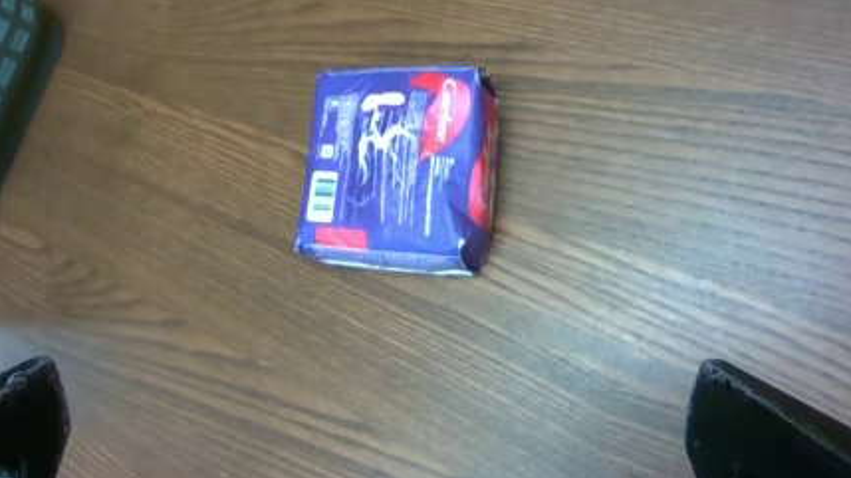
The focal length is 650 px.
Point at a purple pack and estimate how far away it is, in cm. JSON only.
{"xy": [403, 143], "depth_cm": 40.4}
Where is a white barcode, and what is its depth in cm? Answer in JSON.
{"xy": [324, 183], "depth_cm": 42.8}
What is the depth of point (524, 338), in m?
0.40
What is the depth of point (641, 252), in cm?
38.8
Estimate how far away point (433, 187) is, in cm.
39.1
